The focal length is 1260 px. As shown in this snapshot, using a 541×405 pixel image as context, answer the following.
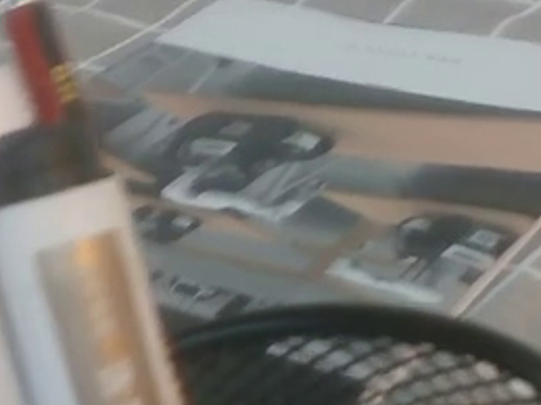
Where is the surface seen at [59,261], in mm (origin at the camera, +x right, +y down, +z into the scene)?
(-23, 7, 138)

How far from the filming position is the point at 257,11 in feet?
1.730

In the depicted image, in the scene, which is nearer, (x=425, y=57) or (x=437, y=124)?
(x=437, y=124)

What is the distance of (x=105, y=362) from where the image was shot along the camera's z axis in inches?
5.49

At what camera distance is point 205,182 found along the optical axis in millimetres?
410

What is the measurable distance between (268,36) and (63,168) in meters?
0.368

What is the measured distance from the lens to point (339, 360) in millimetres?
183

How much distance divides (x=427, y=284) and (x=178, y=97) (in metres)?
0.164

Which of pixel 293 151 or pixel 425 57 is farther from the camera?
pixel 425 57

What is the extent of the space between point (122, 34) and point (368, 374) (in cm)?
37.4

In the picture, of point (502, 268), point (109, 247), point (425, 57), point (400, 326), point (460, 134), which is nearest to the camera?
point (109, 247)

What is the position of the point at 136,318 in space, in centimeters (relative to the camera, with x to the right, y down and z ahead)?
(-1.5, 1.3, 14.2)

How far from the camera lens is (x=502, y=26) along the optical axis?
1.555 ft

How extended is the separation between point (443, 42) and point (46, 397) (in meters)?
0.350

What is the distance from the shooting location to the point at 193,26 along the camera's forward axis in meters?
0.525

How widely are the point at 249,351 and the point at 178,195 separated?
22.9 cm

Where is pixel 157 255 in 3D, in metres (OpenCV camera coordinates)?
(-0.034, 0.016, 0.376)

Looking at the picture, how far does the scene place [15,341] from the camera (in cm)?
14.1

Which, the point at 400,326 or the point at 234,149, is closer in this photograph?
the point at 400,326

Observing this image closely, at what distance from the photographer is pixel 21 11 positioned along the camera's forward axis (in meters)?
0.170

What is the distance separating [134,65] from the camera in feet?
1.639

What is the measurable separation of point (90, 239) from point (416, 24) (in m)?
0.366

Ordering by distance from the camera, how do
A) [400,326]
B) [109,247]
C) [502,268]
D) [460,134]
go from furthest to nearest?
[460,134] > [502,268] > [400,326] > [109,247]
